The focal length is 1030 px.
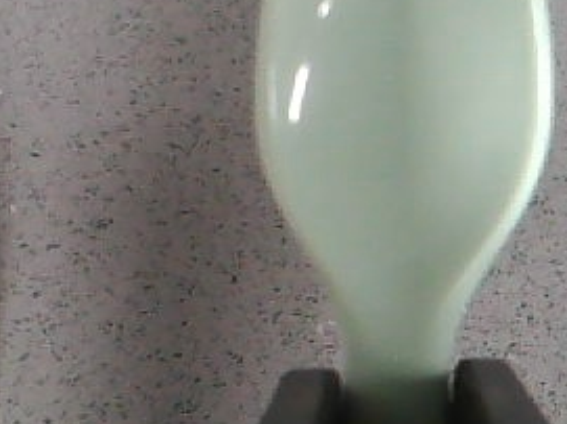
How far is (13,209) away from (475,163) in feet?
1.099

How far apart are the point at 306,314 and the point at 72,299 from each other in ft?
0.298

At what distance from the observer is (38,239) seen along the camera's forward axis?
0.425 m

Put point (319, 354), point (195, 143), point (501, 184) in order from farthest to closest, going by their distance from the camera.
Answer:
point (195, 143), point (319, 354), point (501, 184)

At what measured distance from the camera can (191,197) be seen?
0.428 m

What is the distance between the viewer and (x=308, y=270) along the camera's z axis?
41.6 cm

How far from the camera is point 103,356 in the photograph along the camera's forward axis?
40.7 cm

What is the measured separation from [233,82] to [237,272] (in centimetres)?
8.5

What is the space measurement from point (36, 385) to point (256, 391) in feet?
0.269

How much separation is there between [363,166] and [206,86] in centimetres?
32.9

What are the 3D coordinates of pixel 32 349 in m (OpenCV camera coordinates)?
(-0.094, 0.052, 0.410)

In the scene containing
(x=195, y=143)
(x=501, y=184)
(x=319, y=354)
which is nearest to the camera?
(x=501, y=184)

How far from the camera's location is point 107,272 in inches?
16.49

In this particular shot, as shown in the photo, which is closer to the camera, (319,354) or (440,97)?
(440,97)

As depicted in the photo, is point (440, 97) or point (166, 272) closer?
point (440, 97)

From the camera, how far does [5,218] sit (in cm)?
42.9

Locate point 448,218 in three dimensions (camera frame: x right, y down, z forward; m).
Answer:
(0.020, 0.001, 0.121)

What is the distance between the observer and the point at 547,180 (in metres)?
0.423

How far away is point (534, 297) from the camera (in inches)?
16.01

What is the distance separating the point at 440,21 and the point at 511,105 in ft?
0.044

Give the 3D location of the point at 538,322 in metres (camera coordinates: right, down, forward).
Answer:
(0.101, 0.044, 0.402)

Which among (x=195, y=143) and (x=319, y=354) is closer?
(x=319, y=354)

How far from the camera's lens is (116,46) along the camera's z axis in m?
0.455
